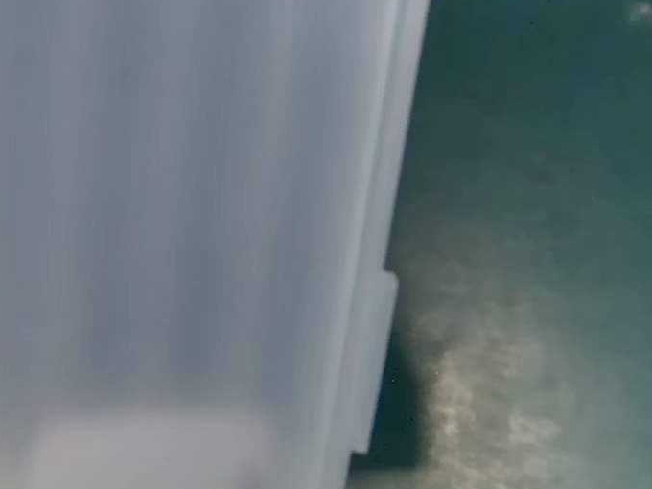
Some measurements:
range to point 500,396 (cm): 11.6
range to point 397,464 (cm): 11.6
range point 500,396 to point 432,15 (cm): 5.8
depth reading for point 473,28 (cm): 9.6
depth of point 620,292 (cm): 11.4
